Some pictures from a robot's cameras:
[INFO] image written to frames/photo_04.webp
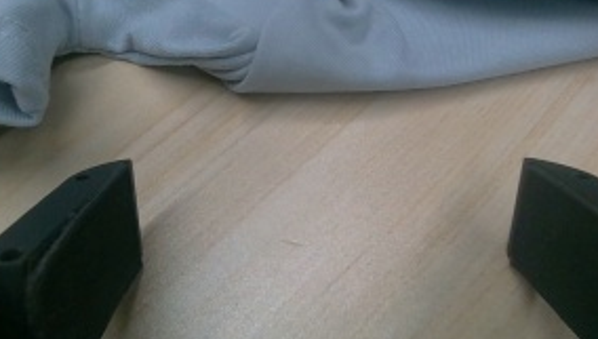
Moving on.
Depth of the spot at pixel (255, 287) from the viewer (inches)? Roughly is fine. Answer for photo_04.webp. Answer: 4
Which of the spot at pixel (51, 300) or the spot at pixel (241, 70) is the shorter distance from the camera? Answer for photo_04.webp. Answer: spot at pixel (51, 300)
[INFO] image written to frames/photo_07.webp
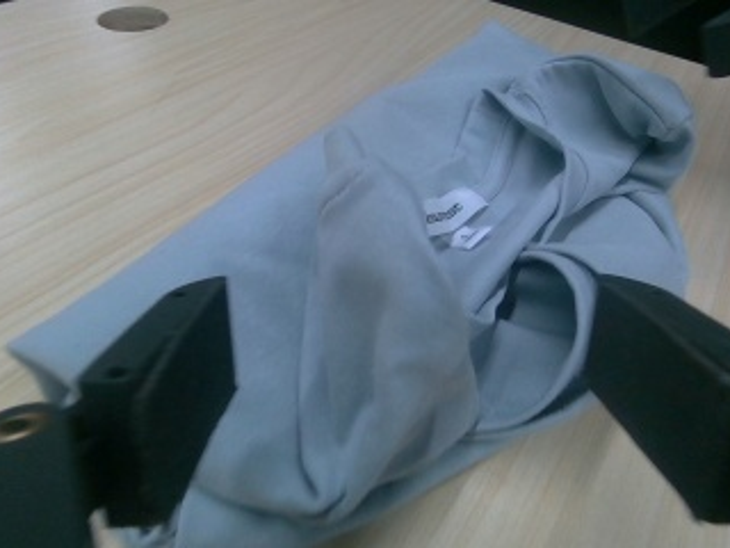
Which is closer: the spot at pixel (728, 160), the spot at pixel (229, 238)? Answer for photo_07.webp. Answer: spot at pixel (229, 238)
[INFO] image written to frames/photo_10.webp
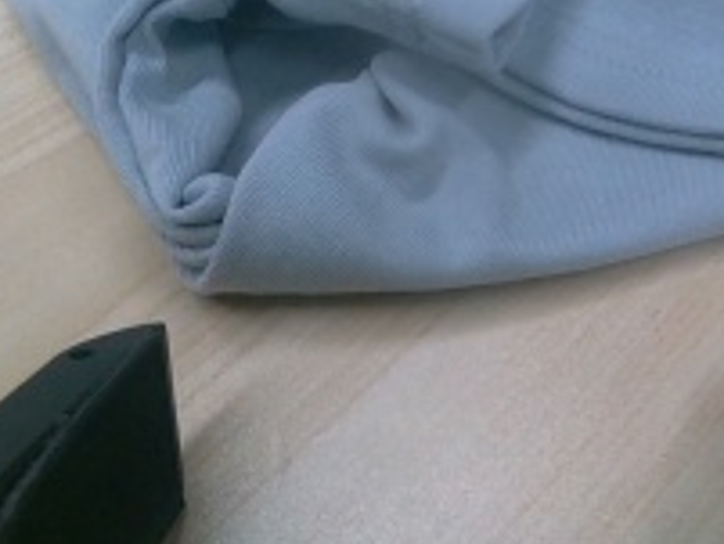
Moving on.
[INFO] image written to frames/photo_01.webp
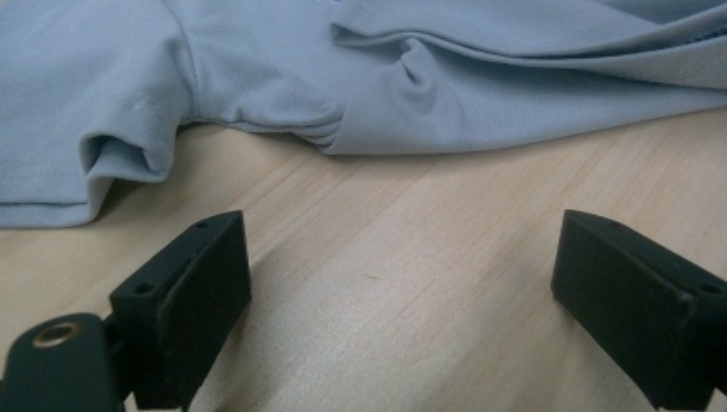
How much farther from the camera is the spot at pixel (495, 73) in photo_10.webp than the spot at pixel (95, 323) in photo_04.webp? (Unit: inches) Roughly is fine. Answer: 2
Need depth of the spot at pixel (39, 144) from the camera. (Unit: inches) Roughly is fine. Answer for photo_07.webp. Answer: 9
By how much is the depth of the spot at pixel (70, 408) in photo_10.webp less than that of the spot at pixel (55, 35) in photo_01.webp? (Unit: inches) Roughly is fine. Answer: 4
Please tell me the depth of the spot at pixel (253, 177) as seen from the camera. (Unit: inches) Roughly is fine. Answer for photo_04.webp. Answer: 4
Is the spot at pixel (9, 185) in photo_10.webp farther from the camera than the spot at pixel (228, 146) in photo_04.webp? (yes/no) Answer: yes
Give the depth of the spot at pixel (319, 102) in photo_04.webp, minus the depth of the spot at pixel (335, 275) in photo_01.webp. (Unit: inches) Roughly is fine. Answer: 1
